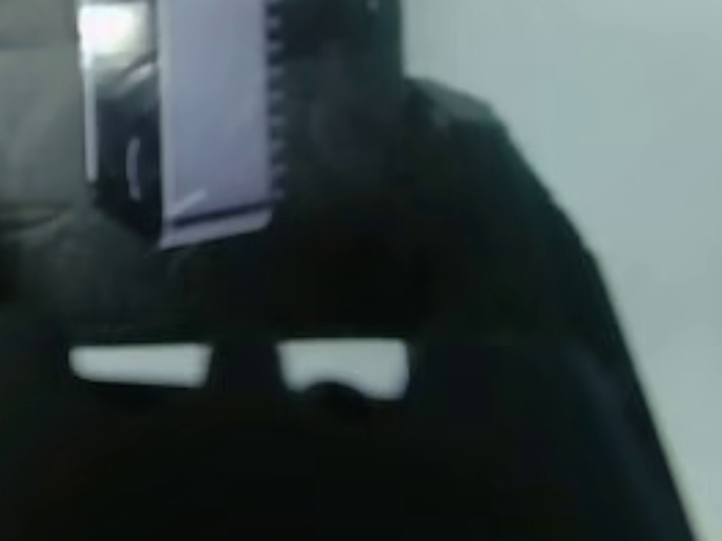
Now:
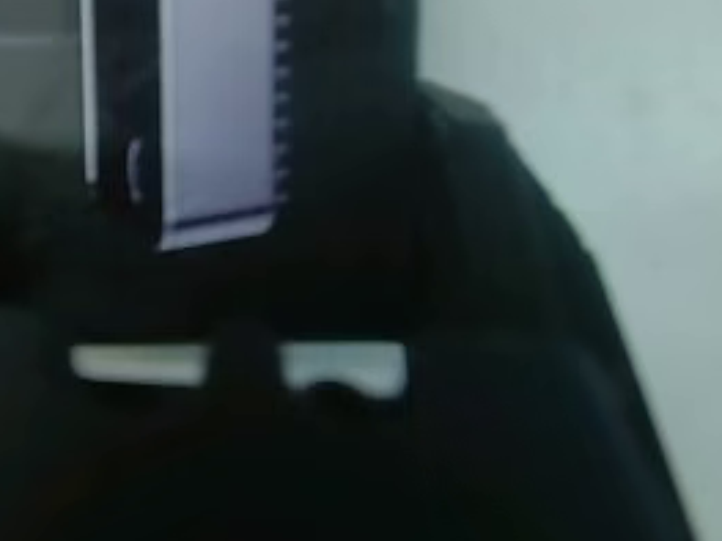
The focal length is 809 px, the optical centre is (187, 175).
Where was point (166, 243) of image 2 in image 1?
moved
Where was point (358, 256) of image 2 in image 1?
moved
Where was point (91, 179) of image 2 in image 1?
moved
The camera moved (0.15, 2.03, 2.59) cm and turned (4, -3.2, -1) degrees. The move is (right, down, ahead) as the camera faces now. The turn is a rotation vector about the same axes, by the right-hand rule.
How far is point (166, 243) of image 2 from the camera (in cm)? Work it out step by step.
In image 1: it moved, so can't triangulate
Depth: about 9.7 cm
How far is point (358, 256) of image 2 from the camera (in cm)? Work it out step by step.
In image 1: it moved, so can't triangulate
Depth: about 9.7 cm
